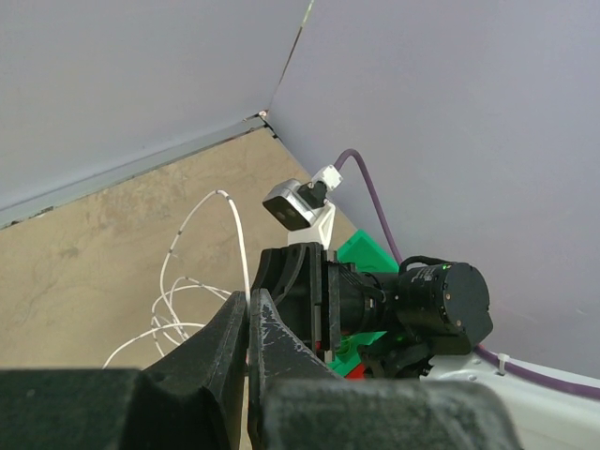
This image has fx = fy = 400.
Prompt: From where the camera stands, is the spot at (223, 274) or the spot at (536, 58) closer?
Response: the spot at (536, 58)

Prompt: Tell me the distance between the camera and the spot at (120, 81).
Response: approx. 49.0 cm

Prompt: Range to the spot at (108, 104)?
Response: approx. 50.7 cm

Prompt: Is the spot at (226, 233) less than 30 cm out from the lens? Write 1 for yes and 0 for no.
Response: 0

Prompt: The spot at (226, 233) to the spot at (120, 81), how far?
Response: approx. 25.3 cm

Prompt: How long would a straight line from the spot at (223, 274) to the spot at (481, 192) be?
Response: approx. 37.5 cm

